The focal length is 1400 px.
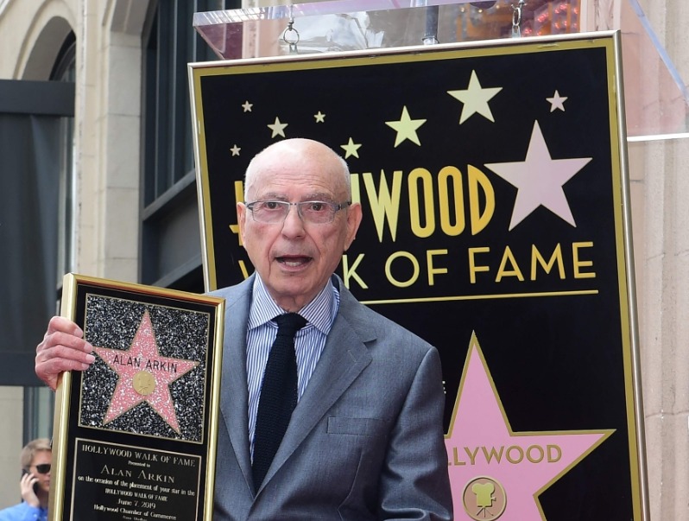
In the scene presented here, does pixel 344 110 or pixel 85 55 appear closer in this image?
pixel 344 110

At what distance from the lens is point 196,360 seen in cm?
393

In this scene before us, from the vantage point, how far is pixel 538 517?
17.0 ft

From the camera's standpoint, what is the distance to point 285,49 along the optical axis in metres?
5.61

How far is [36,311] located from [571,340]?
1062cm

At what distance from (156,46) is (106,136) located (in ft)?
3.98

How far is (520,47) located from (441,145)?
469 mm

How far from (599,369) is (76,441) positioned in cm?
218

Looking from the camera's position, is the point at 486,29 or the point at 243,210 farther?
the point at 486,29

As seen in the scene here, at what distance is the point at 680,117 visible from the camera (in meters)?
5.30

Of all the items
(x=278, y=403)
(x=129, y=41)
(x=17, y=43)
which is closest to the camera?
(x=278, y=403)

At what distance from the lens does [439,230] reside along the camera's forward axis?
211 inches

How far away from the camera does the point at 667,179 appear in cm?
687

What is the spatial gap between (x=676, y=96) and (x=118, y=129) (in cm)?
1153

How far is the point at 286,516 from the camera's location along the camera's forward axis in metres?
3.79

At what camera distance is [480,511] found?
205 inches

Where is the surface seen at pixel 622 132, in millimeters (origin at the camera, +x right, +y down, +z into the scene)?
(1013, -466, 5109)

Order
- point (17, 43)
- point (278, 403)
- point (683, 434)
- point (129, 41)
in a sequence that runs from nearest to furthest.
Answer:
point (278, 403) < point (683, 434) < point (129, 41) < point (17, 43)

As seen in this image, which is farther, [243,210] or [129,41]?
[129,41]

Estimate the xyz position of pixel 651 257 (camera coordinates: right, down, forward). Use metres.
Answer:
(1.51, -0.02, 6.91)

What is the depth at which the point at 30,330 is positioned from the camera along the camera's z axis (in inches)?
577

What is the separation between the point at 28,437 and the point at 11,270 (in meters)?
7.17

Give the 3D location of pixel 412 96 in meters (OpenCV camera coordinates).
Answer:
(0.26, -0.63, 5.34)
